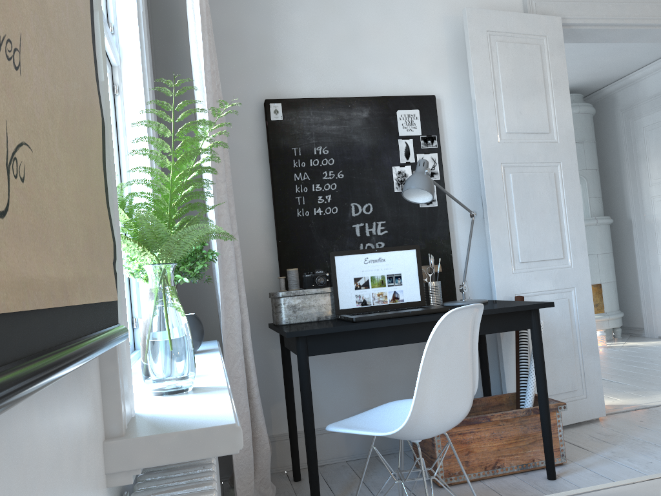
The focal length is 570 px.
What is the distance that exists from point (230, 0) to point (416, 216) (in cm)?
151

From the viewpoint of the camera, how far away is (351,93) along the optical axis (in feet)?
10.3

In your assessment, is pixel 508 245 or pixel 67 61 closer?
pixel 67 61

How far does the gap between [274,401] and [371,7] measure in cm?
220

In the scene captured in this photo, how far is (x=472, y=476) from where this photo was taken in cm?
251

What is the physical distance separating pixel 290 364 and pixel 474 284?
1.16 m

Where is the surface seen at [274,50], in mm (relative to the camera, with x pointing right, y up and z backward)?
(-301, 1110, -3050)

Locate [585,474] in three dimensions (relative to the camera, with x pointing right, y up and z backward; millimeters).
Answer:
(1104, -936, -2482)

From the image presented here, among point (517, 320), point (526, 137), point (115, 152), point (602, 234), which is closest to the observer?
point (115, 152)

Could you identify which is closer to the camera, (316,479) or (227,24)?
(316,479)

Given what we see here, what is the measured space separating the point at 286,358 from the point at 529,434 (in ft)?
3.82

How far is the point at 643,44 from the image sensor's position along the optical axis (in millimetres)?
5228

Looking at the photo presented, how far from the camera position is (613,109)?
6482 mm

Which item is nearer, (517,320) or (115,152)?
(115,152)

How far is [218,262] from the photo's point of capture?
6.62 feet

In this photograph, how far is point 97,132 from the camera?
0.72 metres

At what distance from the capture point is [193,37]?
2.21 m

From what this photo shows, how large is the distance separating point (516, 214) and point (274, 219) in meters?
1.32

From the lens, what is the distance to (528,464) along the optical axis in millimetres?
2571

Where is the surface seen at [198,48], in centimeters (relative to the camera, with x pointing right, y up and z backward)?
(-51, 81, -222)

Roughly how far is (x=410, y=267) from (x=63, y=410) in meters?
2.24

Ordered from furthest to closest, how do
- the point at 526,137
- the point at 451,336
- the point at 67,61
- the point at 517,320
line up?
the point at 526,137 → the point at 517,320 → the point at 451,336 → the point at 67,61

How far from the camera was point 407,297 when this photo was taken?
107 inches
